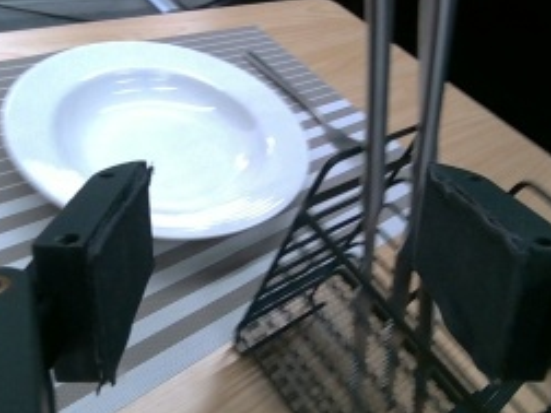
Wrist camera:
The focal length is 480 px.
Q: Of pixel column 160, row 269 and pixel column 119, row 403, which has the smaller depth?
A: pixel column 119, row 403
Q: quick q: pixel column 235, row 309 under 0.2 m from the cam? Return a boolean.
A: false
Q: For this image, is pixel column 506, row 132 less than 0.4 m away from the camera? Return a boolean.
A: false
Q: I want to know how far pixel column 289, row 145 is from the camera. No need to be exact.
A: 0.36 m
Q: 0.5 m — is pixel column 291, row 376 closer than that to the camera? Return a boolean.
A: true
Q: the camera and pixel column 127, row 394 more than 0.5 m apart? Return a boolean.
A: false
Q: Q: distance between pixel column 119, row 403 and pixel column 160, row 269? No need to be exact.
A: 0.08 m
